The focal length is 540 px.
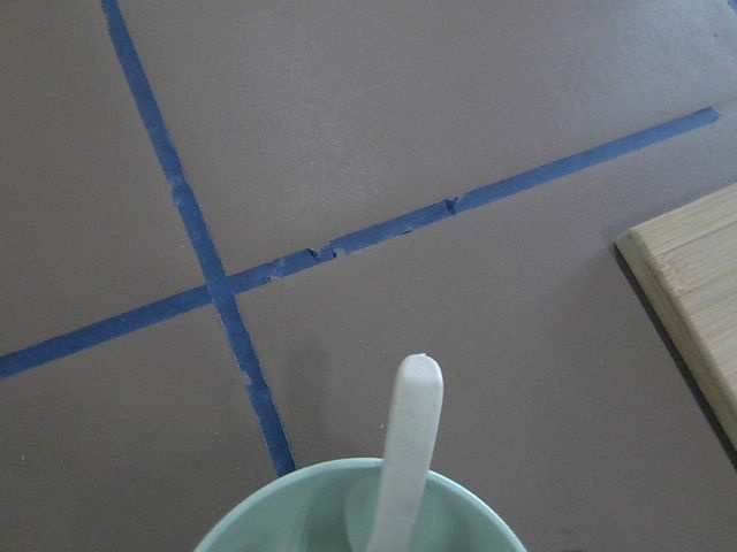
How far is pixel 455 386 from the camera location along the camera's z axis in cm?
25.8

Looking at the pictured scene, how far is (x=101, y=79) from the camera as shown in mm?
283

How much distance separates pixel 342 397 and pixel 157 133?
0.17 meters

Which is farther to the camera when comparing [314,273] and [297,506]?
[314,273]

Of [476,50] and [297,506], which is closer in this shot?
[297,506]

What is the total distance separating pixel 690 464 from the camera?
0.26 m

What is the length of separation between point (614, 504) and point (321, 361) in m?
0.15

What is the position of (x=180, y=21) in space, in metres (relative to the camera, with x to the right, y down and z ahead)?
(-0.106, -0.146, 0.301)

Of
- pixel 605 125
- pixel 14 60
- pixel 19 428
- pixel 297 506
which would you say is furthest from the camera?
pixel 605 125

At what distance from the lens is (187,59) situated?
294 mm

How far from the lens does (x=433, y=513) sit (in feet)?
0.69

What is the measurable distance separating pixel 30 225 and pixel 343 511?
0.642 ft

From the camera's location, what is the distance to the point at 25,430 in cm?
22.7

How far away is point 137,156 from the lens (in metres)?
0.27

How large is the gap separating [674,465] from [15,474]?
0.30 metres

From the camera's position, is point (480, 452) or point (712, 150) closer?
point (480, 452)

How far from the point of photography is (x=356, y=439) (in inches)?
9.61

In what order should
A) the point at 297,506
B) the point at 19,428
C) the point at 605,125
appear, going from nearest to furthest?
the point at 297,506, the point at 19,428, the point at 605,125

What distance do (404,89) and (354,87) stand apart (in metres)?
0.03

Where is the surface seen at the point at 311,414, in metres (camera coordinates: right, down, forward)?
(-0.026, 0.062, 0.245)

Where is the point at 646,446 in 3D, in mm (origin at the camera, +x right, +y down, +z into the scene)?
(136, 83, 263)

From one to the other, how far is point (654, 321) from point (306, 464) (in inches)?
7.67

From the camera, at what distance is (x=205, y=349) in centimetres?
24.7
